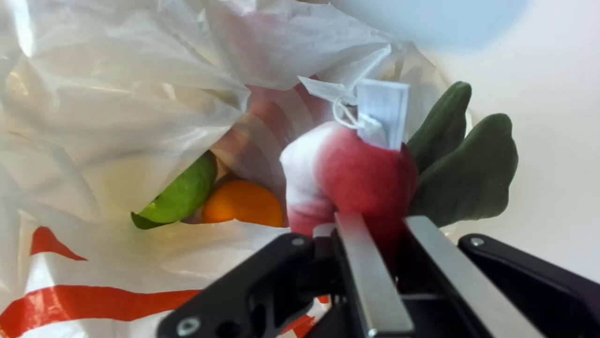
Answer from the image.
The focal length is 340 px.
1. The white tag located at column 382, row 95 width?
approximately 1.8 cm
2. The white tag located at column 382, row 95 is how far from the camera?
approximately 12.6 cm
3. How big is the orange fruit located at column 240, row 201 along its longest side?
approximately 6.7 cm
